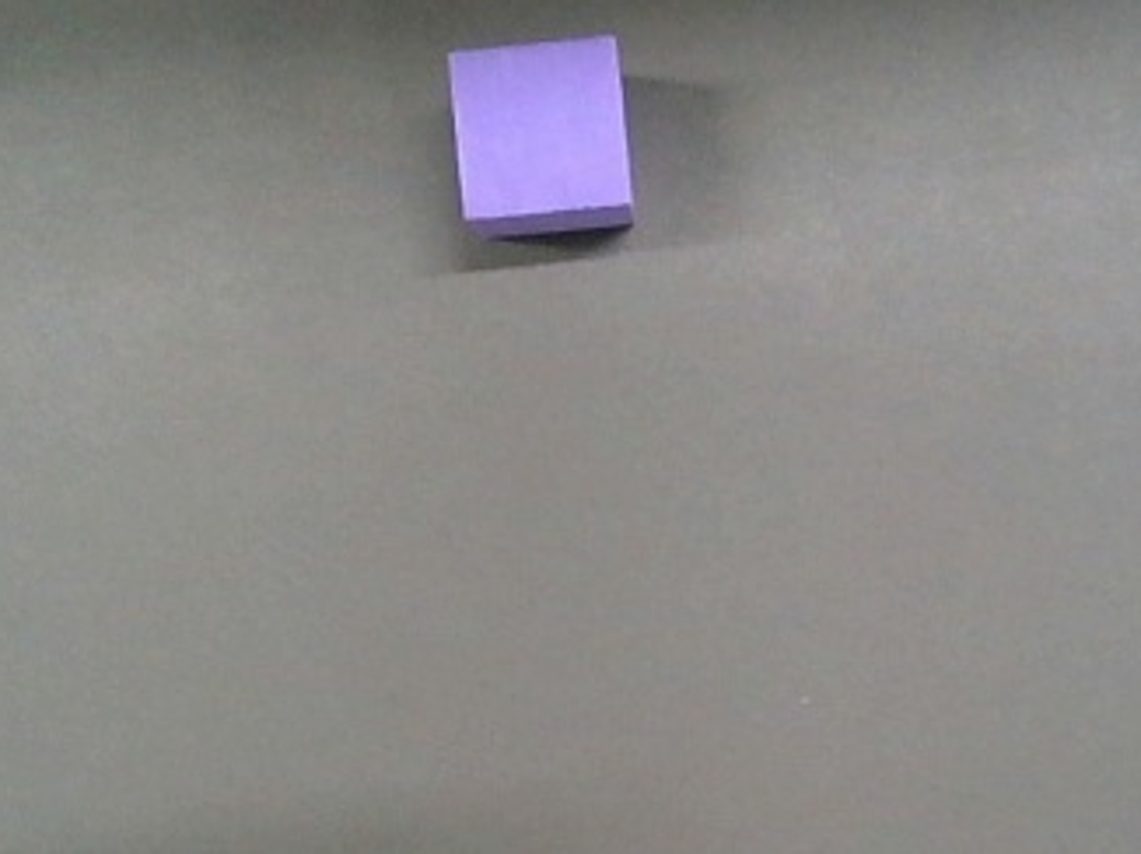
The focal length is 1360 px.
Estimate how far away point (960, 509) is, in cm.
56.0
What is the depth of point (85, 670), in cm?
57.3
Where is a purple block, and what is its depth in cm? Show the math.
Pixel: (537, 113)
Edge pixels: (460, 146), (623, 130)
Apparent size = √((623 - 460)² + (146 - 130)²) = 164 px
Actual size ≈ 5.9 cm
Distance = focal length · actual size / apparent size = 1360 · 5.9 / 164 = 48.9 cm
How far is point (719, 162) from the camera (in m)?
0.546
